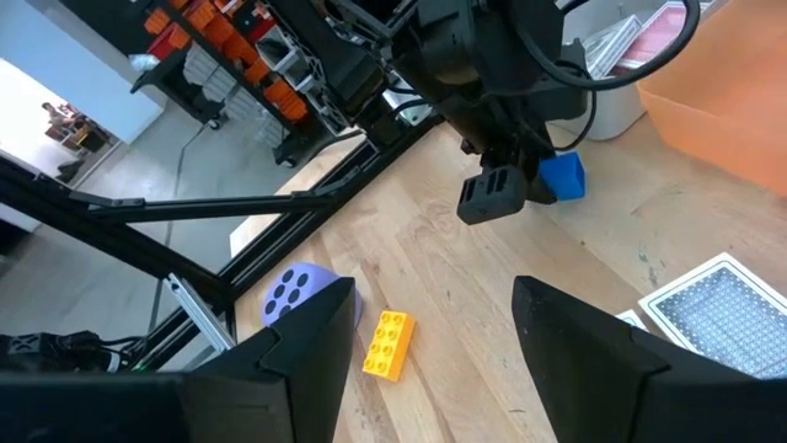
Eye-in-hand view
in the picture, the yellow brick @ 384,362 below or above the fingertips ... below
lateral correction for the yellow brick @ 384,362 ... left
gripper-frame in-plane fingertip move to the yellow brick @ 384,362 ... left: 21 millimeters, then down: 201 millimeters
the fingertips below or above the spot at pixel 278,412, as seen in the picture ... above
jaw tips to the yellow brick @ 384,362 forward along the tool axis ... 212 millimeters
